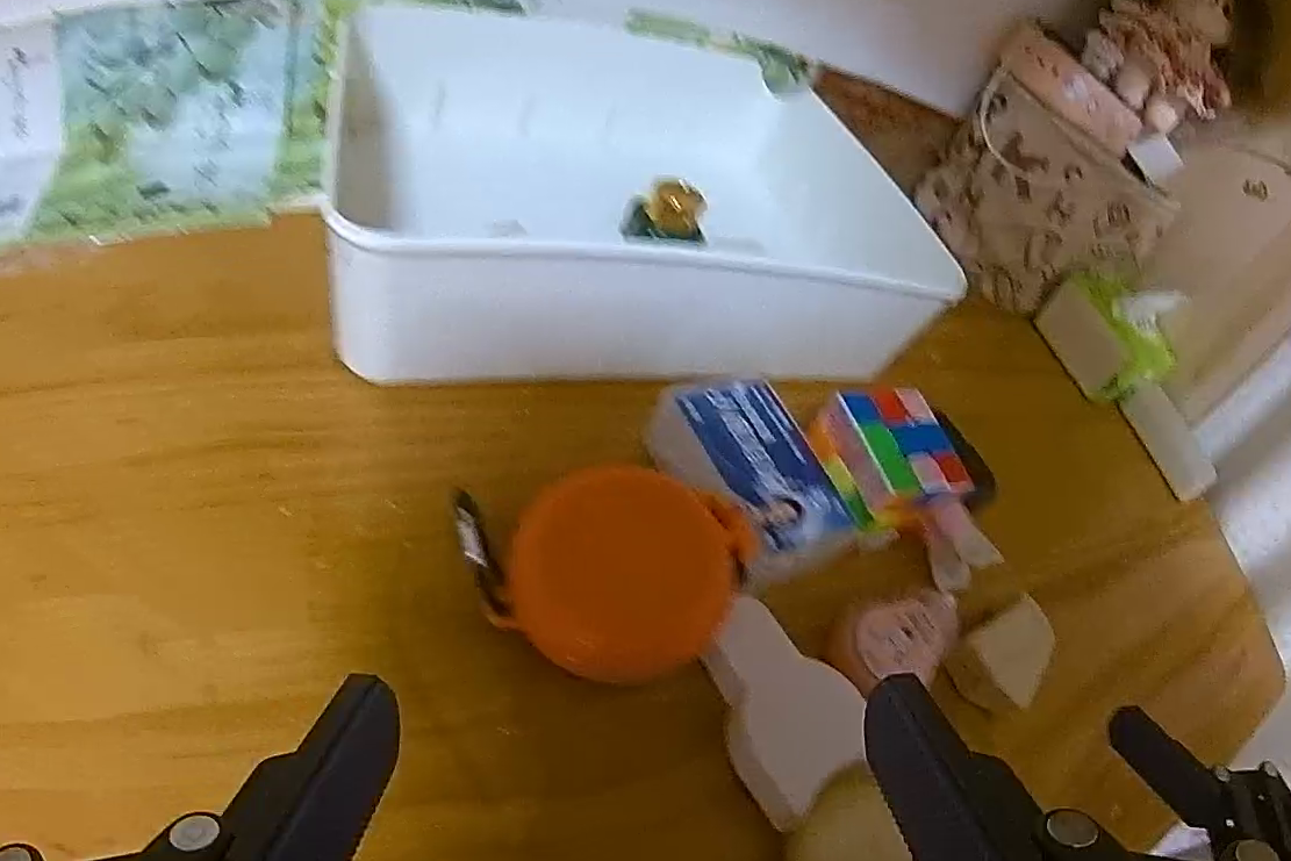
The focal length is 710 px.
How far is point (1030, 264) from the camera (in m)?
0.49
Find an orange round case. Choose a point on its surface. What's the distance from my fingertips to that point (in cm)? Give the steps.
Where the fingertips would meet: at (622, 680), depth ≈ 13.1 cm
Orange round case: at (618, 573), depth ≈ 23.1 cm
Forward = object depth − fingertip depth = 23.1 − 13.1 = 10.0 cm
Right of the fingertips ≈ -0.2 cm
Down from the fingertips ≈ -0.9 cm
Total distance = √(forward² + right² + down²) = √(10.0² + (-0.2)² + (-0.9)²) = 10.0 cm
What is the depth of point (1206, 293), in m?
0.47
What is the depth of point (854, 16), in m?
0.41
